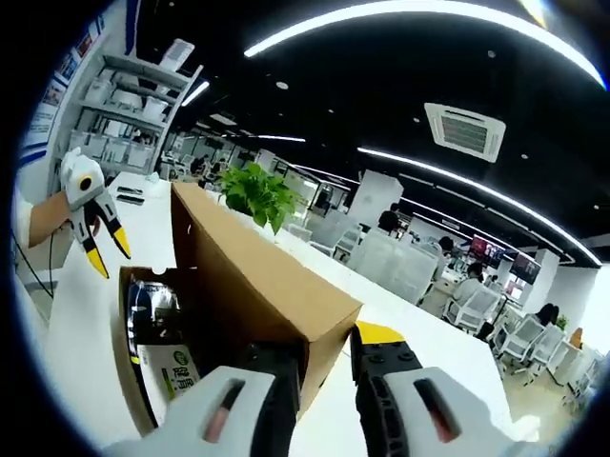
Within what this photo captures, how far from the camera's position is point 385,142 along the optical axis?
3386mm

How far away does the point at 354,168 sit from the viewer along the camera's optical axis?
5.12 meters

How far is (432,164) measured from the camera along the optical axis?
3234 mm

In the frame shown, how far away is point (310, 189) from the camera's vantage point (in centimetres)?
525.4

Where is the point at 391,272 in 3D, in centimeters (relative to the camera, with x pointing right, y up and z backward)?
(37.3, -22.2, -102.3)

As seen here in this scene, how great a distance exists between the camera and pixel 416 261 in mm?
981

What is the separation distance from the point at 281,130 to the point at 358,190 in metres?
2.59

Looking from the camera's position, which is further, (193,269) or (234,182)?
(234,182)

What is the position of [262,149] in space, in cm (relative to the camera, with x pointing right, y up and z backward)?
(-164.9, 227.1, -505.3)

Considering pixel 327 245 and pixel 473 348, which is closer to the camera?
pixel 473 348

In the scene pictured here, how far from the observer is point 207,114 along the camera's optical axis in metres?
4.26

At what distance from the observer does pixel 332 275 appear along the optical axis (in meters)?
0.87

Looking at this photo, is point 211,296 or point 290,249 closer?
point 211,296

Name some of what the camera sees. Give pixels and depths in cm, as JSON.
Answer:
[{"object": "carton", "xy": [181, 373], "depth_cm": 12.0}, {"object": "green plant", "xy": [254, 194], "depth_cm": 70.9}, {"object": "lid", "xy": [256, 276], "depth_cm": 9.6}]

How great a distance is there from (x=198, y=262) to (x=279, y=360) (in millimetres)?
308

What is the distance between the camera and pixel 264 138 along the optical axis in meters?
4.90

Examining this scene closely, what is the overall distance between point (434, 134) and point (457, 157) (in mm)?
801

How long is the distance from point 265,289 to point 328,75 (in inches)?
114.58
